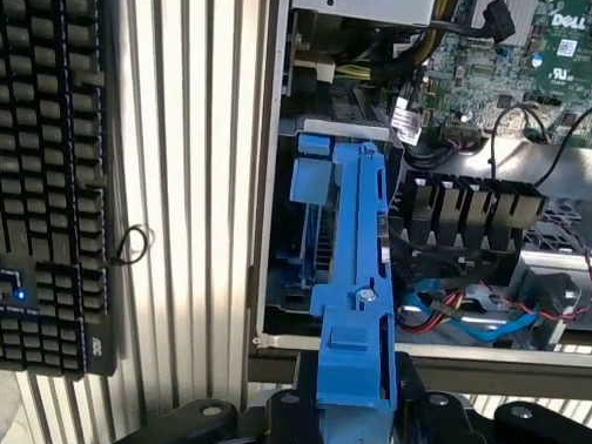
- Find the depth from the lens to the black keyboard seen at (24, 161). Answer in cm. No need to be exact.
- 39 centimeters
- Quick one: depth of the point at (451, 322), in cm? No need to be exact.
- 31 centimeters
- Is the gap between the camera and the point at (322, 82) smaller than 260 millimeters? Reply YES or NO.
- NO
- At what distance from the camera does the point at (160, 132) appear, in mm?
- 410 millimeters
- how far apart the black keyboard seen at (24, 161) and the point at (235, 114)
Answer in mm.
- 178 millimeters
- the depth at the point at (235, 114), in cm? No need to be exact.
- 40 centimeters
